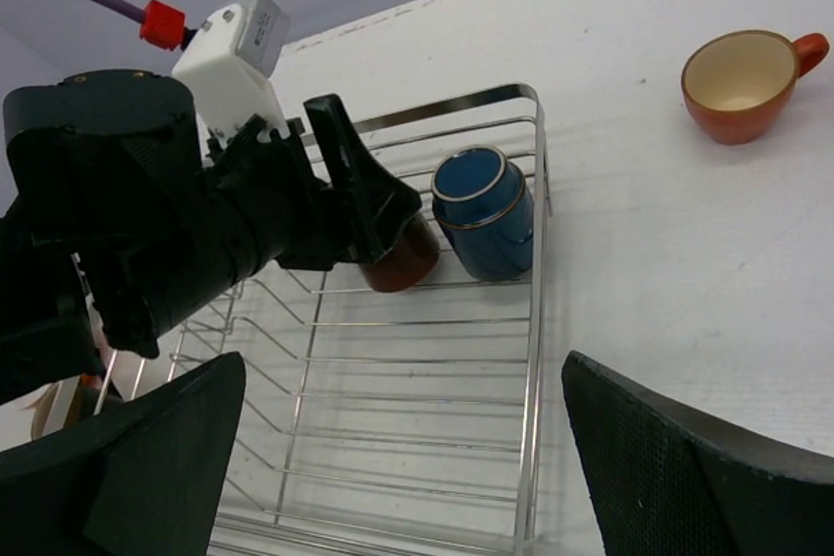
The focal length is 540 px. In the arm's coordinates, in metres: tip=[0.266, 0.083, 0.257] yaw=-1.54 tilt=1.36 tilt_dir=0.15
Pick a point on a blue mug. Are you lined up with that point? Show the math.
Blue mug: pixel (483, 204)
Going straight down, the gripper lands at: (587, 463)
Gap right in the picture ≈ -0.021 m
Gap up in the picture ≈ 0.142 m
Picture right, in the arm's axes = (cos(yaw), sin(yaw)) = (cos(-1.54), sin(-1.54)) = (0.031, -1.000)
Picture up, in the arm's axes = (-sin(yaw), cos(yaw)) = (1.000, 0.031)
Move = gap right * picture right + gap up * picture up = -0.021 * (0.031, -1.000) + 0.142 * (1.000, 0.031) = (0.141, 0.025) m
New position = tip + move = (0.266, 0.083) + (0.141, 0.025) = (0.407, 0.108) m
Length of the move = sqrt(0.141^2 + 0.025^2) = 0.143 m
Lined up (within 0.02 m)? 0.143 >= 0.02, so no
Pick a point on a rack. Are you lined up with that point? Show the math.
Rack: pixel (383, 476)
Going straight down, the gripper lands at: (587, 463)
Gap right in the picture ≈ -0.151 m
Gap up in the picture ≈ 0.001 m
Picture right, in the arm's axes = (cos(yaw), sin(yaw)) = (cos(-1.54), sin(-1.54)) = (0.031, -1.000)
Picture up, in the arm's axes = (-sin(yaw), cos(yaw)) = (1.000, 0.031)
Move = gap right * picture right + gap up * picture up = -0.151 * (0.031, -1.000) + 0.001 * (1.000, 0.031) = (-0.004, 0.151) m
New position = tip + move = (0.266, 0.083) + (-0.004, 0.151) = (0.262, 0.234) m
Length of the move = sqrt((-0.004)^2 + 0.151^2) = 0.151 m
Lined up (within 0.02 m)? 0.151 >= 0.02, so no
